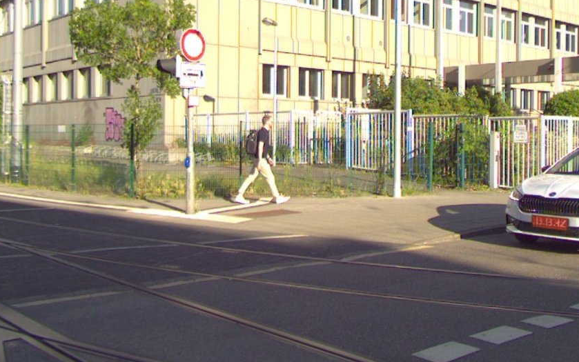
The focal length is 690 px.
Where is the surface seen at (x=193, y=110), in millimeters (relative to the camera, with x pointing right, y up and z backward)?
(-4273, 3022, -30331)

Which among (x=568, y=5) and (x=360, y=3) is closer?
(x=360, y=3)

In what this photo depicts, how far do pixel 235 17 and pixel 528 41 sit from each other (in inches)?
1030

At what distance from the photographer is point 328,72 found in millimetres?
35581

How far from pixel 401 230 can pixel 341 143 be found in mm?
15941

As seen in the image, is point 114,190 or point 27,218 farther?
point 114,190

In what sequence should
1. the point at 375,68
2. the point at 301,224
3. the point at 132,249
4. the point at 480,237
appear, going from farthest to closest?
the point at 375,68 > the point at 301,224 > the point at 480,237 > the point at 132,249

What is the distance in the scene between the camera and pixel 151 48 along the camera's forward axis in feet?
55.5

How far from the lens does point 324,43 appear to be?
35.2 metres

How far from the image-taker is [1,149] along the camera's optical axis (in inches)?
909

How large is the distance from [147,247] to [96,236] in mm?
1295

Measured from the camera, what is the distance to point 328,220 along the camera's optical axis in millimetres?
11430

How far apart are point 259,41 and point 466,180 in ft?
53.2

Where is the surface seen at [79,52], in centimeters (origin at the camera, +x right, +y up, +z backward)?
(-527, 311, -1699)

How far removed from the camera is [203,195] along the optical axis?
16057 mm

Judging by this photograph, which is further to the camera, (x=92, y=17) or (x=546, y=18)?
(x=546, y=18)

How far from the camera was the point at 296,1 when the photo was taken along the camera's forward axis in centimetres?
3418

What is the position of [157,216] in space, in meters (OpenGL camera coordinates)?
(-2.32, -0.60, -12.09)

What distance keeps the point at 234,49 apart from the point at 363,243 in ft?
77.2

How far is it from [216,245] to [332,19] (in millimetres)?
28148

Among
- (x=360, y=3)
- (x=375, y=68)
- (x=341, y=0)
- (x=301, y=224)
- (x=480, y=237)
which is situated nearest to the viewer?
(x=480, y=237)

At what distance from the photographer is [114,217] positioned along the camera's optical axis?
11950 mm

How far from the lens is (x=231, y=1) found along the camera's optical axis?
31320 mm
